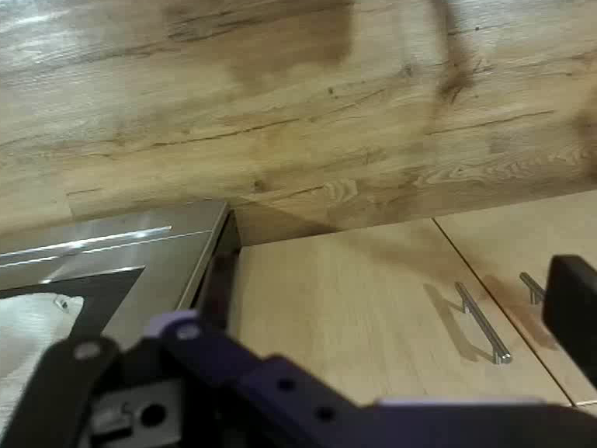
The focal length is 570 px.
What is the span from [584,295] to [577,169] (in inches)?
41.85

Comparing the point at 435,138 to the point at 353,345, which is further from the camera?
the point at 435,138

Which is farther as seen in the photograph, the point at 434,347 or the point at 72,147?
the point at 72,147

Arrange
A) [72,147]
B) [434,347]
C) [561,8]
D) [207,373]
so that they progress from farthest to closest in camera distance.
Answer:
[72,147] > [561,8] > [434,347] > [207,373]

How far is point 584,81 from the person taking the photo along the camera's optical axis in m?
1.034

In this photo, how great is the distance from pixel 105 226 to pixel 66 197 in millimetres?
106

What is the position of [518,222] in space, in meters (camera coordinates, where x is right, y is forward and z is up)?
(0.395, 1.031, 0.003)

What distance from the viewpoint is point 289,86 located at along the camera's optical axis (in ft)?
3.428

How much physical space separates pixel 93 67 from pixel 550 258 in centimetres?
84.6

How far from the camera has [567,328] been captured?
0.153m

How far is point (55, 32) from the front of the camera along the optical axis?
101.3cm

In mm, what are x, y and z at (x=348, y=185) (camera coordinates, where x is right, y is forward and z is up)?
(97, 1113, 74)

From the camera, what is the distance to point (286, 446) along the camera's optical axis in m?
0.083

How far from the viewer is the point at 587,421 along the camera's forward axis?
0.095m

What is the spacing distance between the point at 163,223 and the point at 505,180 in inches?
26.09

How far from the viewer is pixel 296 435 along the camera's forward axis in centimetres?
8.1

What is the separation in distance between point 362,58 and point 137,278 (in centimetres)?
54.6

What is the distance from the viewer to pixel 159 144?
109.5 centimetres

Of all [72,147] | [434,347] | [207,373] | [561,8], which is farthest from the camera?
[72,147]

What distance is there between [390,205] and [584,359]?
0.989 m

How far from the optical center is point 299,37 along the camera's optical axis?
3.313 feet

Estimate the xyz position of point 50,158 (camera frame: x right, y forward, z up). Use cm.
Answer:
(-48.8, 111.0, 13.0)
